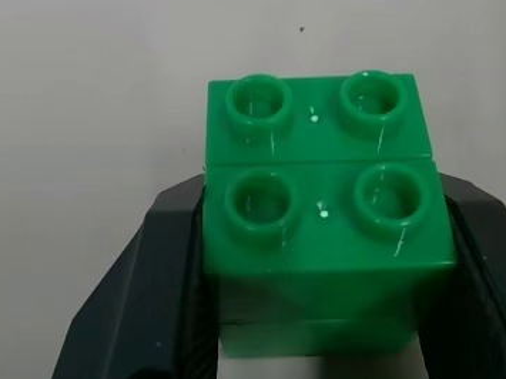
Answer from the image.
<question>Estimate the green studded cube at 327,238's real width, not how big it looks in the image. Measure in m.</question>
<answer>0.033</answer>
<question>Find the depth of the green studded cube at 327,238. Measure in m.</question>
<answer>0.074</answer>
